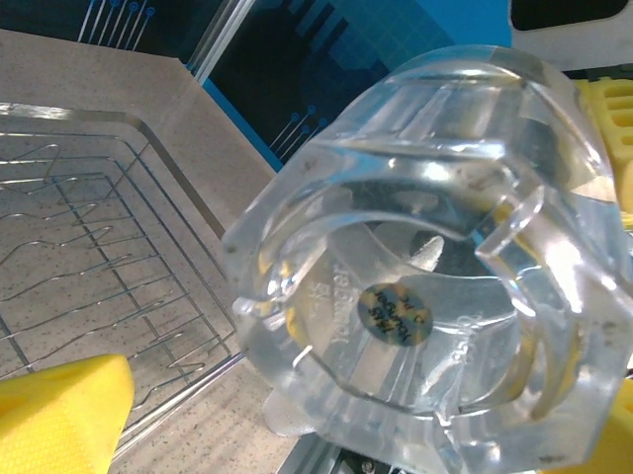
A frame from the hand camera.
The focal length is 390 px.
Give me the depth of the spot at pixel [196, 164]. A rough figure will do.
66 cm
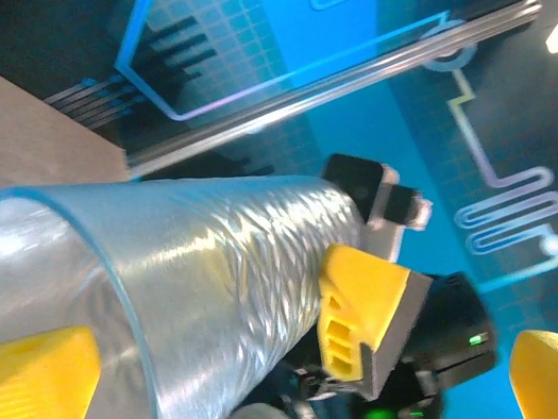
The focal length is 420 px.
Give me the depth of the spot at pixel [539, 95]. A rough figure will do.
80 cm
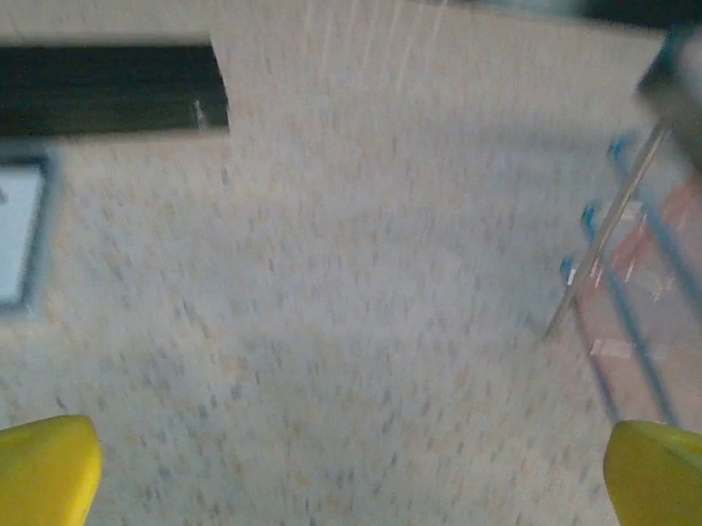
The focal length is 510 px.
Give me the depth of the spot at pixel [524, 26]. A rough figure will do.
41 cm
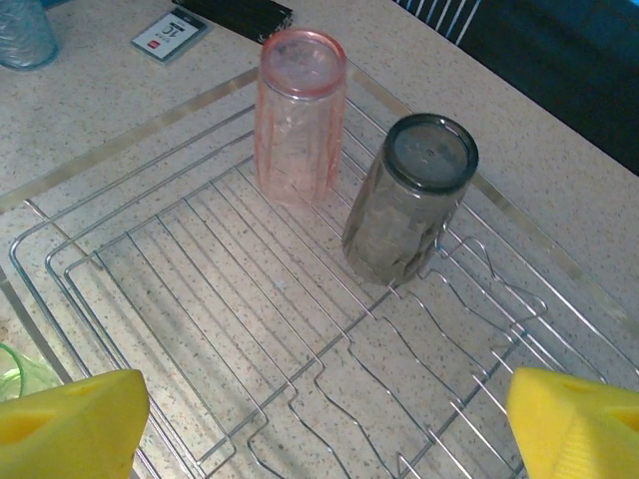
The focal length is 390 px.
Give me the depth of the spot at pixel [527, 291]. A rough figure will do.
40 cm
